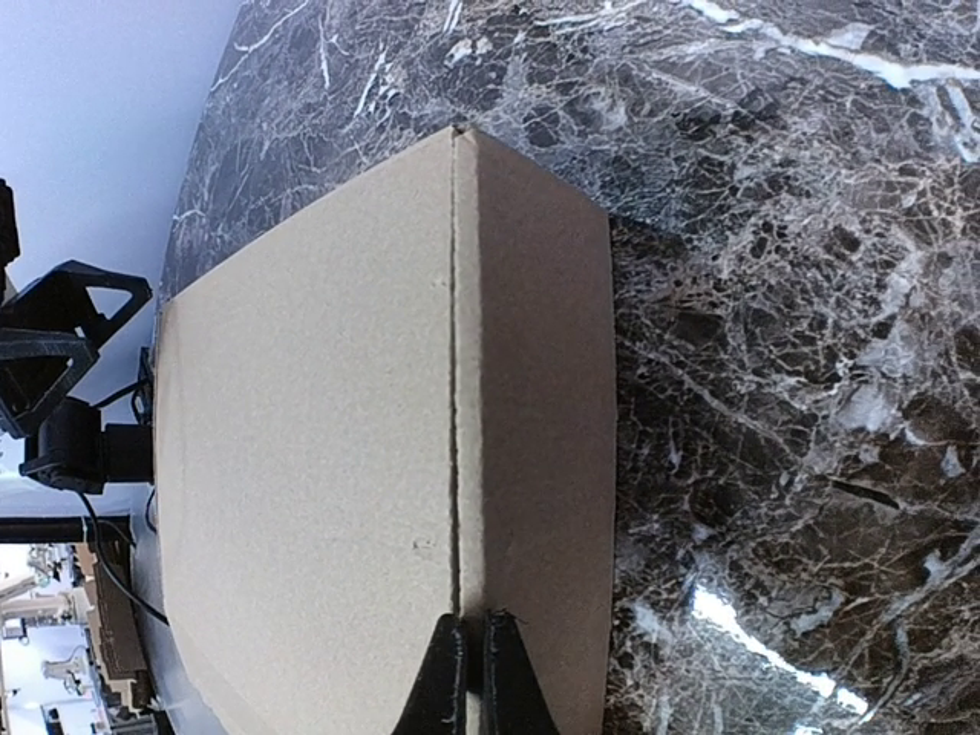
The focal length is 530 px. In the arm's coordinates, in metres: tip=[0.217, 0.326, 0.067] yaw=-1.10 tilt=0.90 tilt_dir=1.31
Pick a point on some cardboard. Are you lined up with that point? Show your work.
Cardboard: pixel (386, 383)
Spot straight below the gripper: (555, 601)
Gap right in the image: about -0.024 m
Gap up in the image: about 0.050 m
Image right, in the arm's axes = (cos(yaw), sin(yaw)) = (cos(-1.10), sin(-1.10)) = (0.454, -0.891)
Image up, in the arm's axes = (-sin(yaw), cos(yaw)) = (0.891, 0.454)
Move = gap right * image right + gap up * image up = -0.024 * (0.454, -0.891) + 0.050 * (0.891, 0.454) = (0.034, 0.044) m
Target = tip + move = (0.217, 0.326) + (0.034, 0.044) = (0.251, 0.370) m
Length of the move = sqrt(0.034^2 + 0.044^2) = 0.056 m
Lined up (within 0.02 m)? 0.056 >= 0.02, so no
